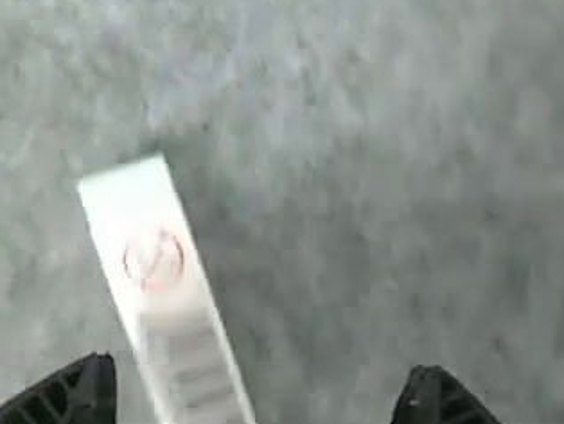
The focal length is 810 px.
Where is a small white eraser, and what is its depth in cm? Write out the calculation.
Position in the image: (176, 340)
Edges: (135, 354), (221, 325)
Span in the image = sqrt((221 - 135)^2 + (354 - 325)^2) = 91 px
Actual span ≈ 1.5 cm
Distance = focal length * actual span / span in the image = 810 * 1.5 / 91 = 13.4 cm
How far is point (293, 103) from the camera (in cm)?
14.8
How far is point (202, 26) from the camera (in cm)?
14.8
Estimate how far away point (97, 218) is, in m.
0.13
